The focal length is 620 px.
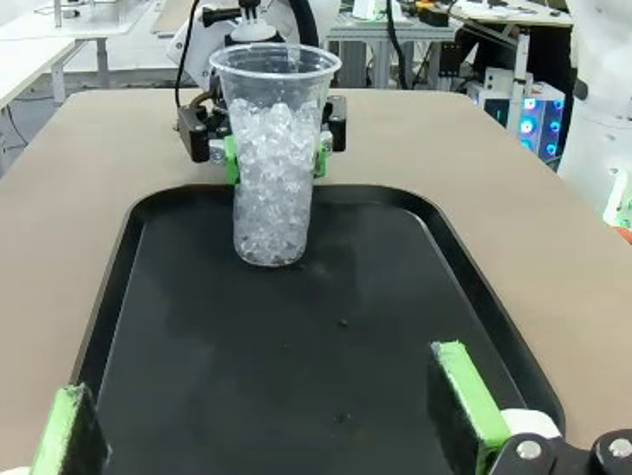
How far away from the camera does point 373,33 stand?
2.171 m

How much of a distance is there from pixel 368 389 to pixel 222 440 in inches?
3.56

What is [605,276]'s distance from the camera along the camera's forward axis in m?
0.470

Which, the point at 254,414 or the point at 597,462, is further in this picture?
the point at 254,414

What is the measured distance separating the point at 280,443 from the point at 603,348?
0.232 meters

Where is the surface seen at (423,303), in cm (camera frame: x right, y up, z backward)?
(7.5, -4.7, -42.7)

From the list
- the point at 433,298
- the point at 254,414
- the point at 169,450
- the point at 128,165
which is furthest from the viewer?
the point at 128,165

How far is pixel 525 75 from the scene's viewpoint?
254.6 centimetres

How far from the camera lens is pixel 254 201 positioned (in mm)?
426

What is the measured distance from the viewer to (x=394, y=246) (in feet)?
1.617

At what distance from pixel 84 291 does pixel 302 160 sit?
0.180 metres

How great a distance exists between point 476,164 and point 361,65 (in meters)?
2.261

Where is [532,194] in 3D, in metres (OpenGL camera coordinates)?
(0.220, 0.040, -0.599)

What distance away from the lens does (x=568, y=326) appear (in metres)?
0.413

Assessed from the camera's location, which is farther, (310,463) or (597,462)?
(310,463)

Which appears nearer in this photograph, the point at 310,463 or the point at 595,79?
the point at 310,463

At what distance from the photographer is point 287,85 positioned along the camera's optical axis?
379mm

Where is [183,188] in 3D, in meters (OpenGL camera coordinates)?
(-0.117, 0.043, -0.533)

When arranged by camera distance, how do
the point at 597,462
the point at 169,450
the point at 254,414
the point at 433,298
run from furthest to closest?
the point at 433,298
the point at 254,414
the point at 169,450
the point at 597,462

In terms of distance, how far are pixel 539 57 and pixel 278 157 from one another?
9.401 feet

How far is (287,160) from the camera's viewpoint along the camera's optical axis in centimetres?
41.1

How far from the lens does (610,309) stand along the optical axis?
1.418 ft

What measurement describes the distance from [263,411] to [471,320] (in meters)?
0.161
